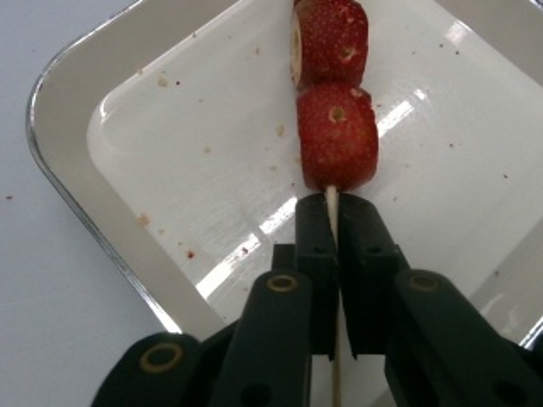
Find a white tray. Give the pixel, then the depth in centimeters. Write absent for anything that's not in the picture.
[70, 143], 11.9 centimetres
